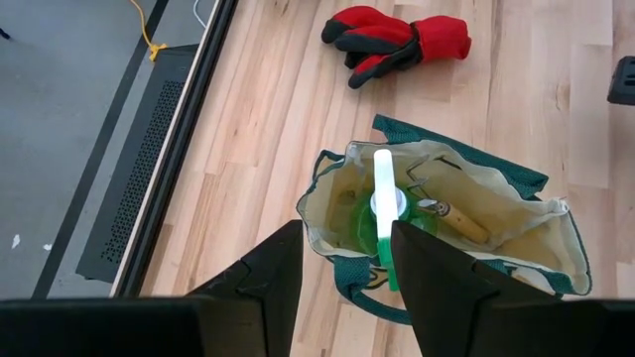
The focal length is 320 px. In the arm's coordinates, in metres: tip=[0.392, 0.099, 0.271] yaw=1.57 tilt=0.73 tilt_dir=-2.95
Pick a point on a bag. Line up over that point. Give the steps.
Bag: pixel (532, 248)
Spot straight below the gripper: (365, 271)
Offset right in the picture ≈ 0.123 m
Offset up in the picture ≈ 0.017 m
Picture right, in the arm's axes = (cos(yaw), sin(yaw)) = (cos(1.57), sin(1.57)) = (0.001, 1.000)
Picture up, in the arm's axes = (-sin(yaw), cos(yaw)) = (-1.000, 0.001)
Move = offset right × picture right + offset up × picture up = 0.123 × (0.001, 1.000) + 0.017 × (-1.000, 0.001) = (-0.017, 0.123) m
Goal = tip + move = (0.392, 0.099) + (-0.017, 0.123) = (0.375, 0.222) m
Distance to move = √((-0.017)² + 0.123²) = 0.124 m
Lined up before the move (within 0.02 m)? 0.124 ≥ 0.02, so no
